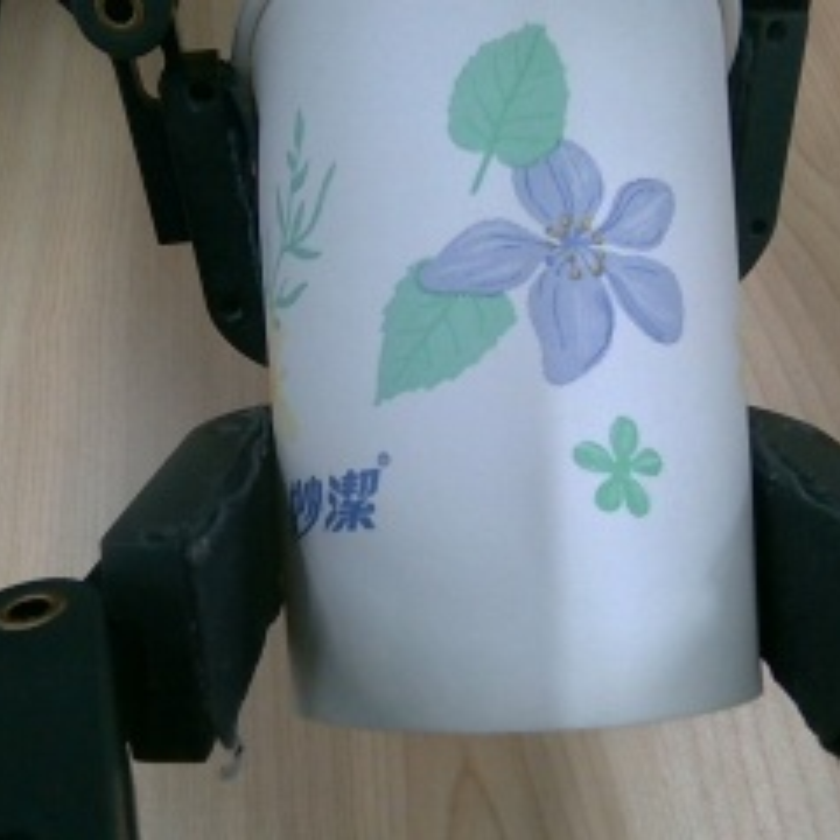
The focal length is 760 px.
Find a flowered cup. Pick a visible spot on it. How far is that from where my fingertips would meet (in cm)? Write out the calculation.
Where the fingertips would meet: at (495, 463), depth ≈ 11.2 cm
Flowered cup: at (495, 166), depth ≈ 6.7 cm
Forward = object depth − fingertip depth = 6.7 − 11.2 = -4.5 cm
Right of the fingertips ≈ -0.4 cm
Down from the fingertips ≈ -2.9 cm
Distance = √(forward² + right² + down²) = √((-4.5)² + (-0.4)² + (-2.9)²) = 5.4 cm
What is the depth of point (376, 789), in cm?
15.3
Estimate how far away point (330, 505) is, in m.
0.07
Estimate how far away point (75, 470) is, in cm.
19.0
